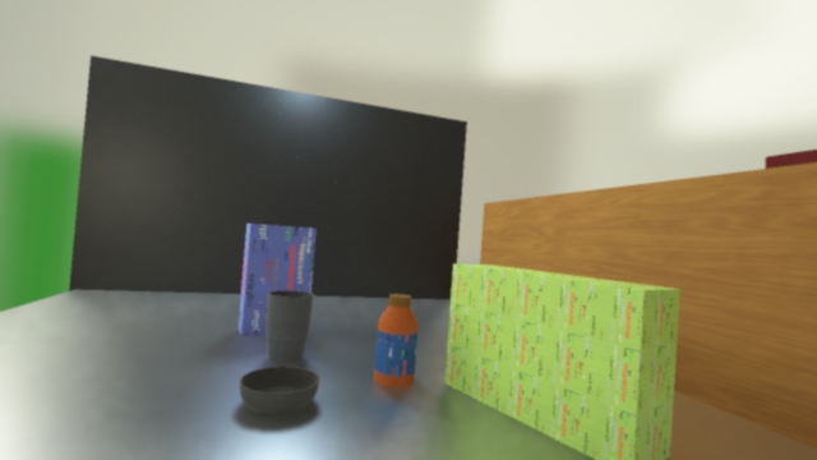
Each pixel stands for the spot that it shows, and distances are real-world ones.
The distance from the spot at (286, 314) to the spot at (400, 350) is 17.7 cm.
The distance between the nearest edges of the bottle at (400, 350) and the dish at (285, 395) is 8.9 cm.
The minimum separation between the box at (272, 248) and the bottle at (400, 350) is 25.2 cm.
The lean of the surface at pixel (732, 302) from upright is 0 deg.
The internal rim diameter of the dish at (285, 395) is 8.1 cm.
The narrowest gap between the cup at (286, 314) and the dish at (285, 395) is 9.3 cm.
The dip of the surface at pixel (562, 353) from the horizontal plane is 90 deg.
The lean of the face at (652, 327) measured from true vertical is 0 deg.
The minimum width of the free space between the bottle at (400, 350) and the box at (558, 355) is 4.2 cm.
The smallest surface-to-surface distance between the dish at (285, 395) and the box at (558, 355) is 17.5 cm.
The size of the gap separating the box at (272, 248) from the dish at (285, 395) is 25.8 cm.
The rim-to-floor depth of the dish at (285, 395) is 2.2 cm.
